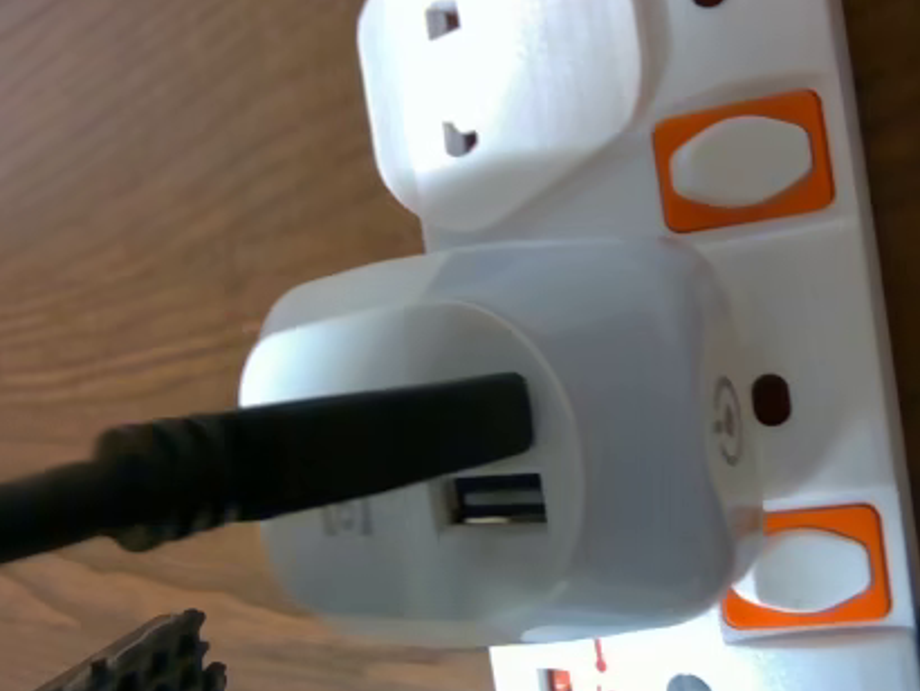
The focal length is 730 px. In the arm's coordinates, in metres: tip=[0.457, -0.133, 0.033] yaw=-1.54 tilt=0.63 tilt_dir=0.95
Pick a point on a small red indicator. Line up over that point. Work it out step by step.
Small red indicator: pixel (553, 689)
Where the gripper would land: (593, 617)
Offset right in the image ~ -0.008 m
Offset up in the image ~ -0.014 m
Image right, in the arm's axes = (cos(yaw), sin(yaw)) = (cos(-1.54), sin(-1.54)) = (0.031, -1.000)
Image up, in the arm's axes = (-sin(yaw), cos(yaw)) = (1.000, 0.031)
Move = offset right * image right + offset up * image up = -0.008 * (0.031, -1.000) + (-0.014) * (1.000, 0.031) = (-0.014, 0.008) m
Goal = tip + move = (0.457, -0.133) + (-0.014, 0.008) = (0.443, -0.125) m
Distance to move = sqrt((-0.014)**2 + 0.008**2) = 0.016 m
Lined up already (within 0.02 m)? 0.016 < 0.02, so yes
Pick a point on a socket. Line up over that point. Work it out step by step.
Socket: pixel (840, 371)
Where the gripper would land: (593, 617)
Offset right in the image ~ 0.032 m
Offset up in the image ~ 0.038 m
Image right, in the arm's axes = (cos(yaw), sin(yaw)) = (cos(-1.54), sin(-1.54)) = (0.031, -1.000)
Image up, in the arm's axes = (-sin(yaw), cos(yaw)) = (1.000, 0.031)
Move = offset right * image right + offset up * image up = 0.032 * (0.031, -1.000) + 0.038 * (1.000, 0.031) = (0.039, -0.031) m
Goal = tip + move = (0.457, -0.133) + (0.039, -0.031) = (0.496, -0.164) m
Distance to move = sqrt(0.039**2 + (-0.031)**2) = 0.050 m
Lined up already (within 0.02 m)? 0.050 >= 0.02, so no
